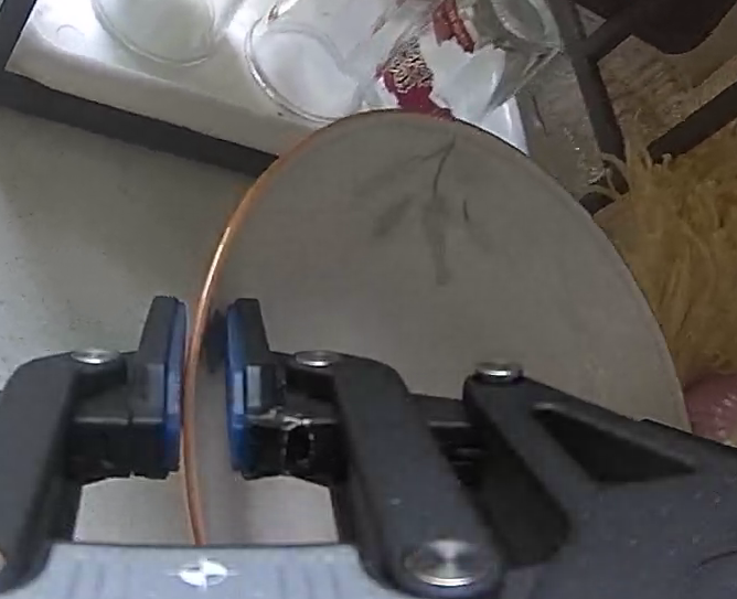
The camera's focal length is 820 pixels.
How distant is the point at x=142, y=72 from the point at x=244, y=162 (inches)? 2 in
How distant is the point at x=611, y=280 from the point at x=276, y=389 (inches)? 7 in
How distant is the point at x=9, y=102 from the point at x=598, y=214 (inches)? 11 in
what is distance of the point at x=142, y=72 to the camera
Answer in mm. 301 mm
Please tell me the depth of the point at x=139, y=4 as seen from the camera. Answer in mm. 310 mm
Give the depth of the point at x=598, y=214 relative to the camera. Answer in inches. 15 in
